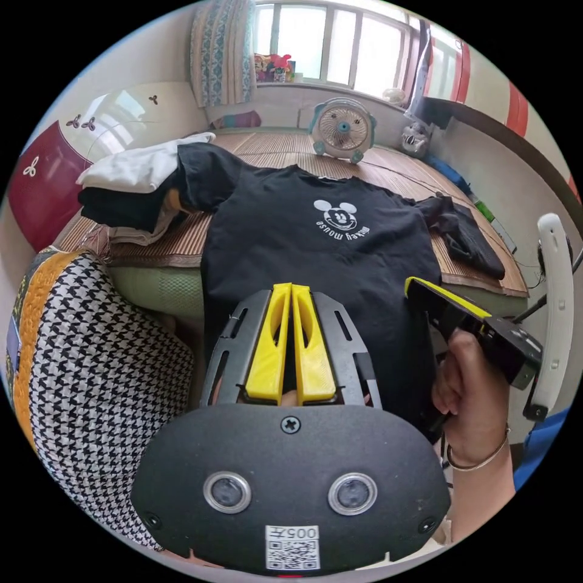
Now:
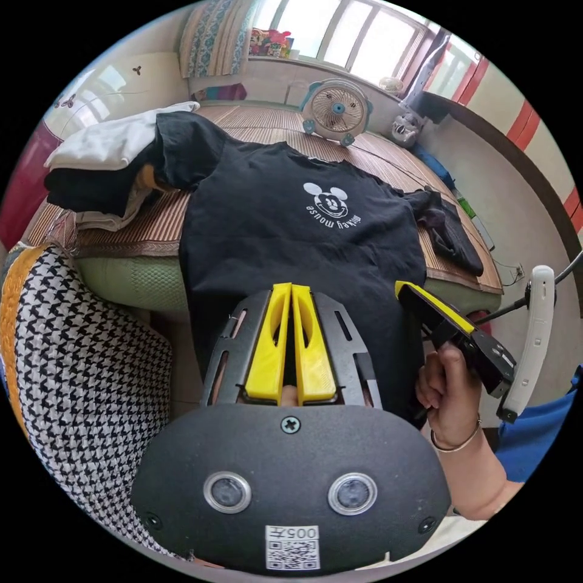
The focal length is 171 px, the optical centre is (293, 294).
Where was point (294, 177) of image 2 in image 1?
[304, 196]
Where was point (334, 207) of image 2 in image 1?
[343, 220]
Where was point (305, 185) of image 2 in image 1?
[315, 202]
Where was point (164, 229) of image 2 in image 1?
[189, 245]
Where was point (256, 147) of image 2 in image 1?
[270, 172]
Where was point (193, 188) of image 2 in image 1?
[214, 210]
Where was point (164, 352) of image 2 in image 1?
[186, 360]
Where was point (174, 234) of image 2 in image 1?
[198, 249]
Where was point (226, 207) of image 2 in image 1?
[243, 225]
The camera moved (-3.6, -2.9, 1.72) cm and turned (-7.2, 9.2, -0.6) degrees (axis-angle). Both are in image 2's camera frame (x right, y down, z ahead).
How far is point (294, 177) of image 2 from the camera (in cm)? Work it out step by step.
Same point in image 1: (304, 196)
Lens distortion: too large to triangulate
Estimated depth ≈ 42.6 cm
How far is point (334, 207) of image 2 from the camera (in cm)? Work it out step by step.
Same point in image 1: (343, 220)
Lens distortion: too large to triangulate
Estimated depth ≈ 41.2 cm
